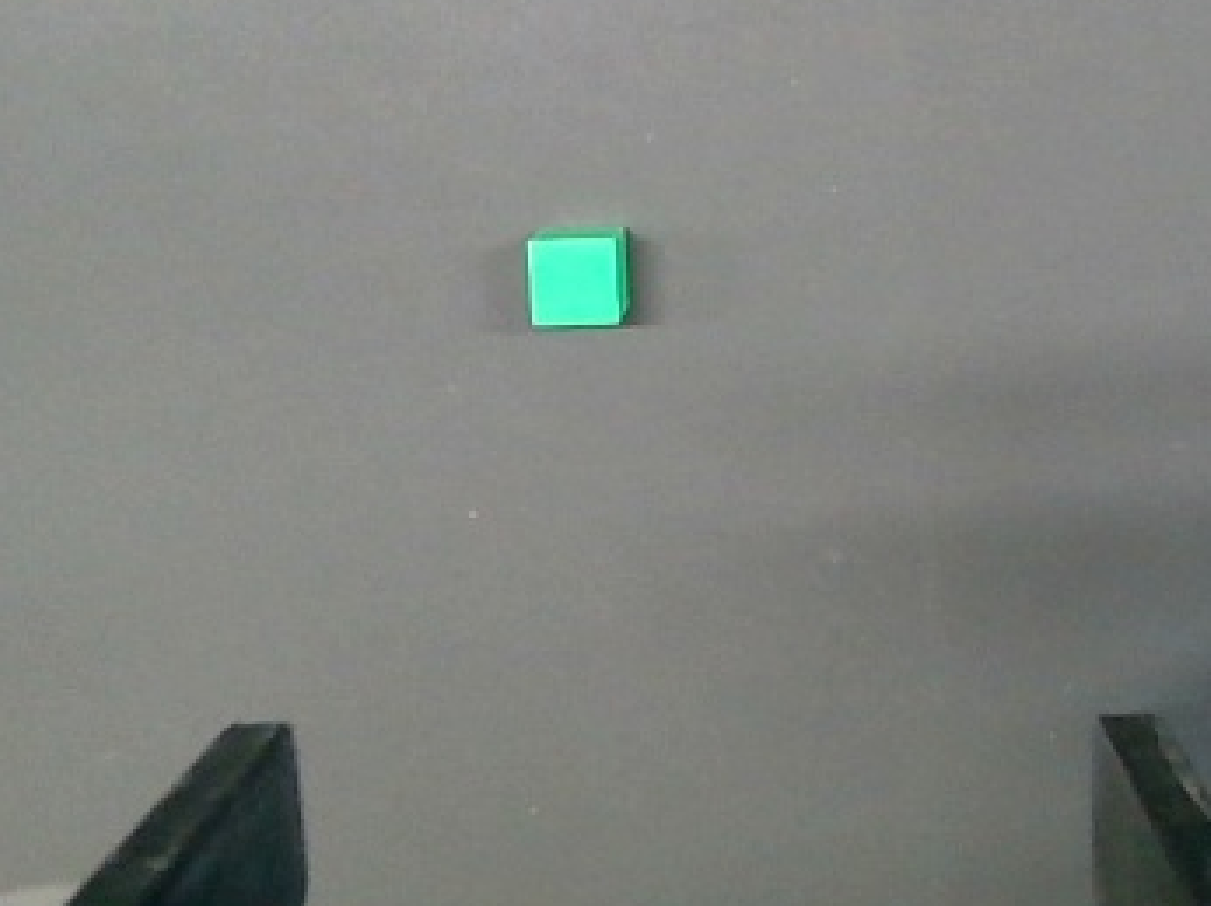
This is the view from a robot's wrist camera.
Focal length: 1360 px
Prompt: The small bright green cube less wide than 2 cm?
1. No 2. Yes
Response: 1

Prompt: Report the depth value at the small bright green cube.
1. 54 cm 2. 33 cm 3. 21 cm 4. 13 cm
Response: 1

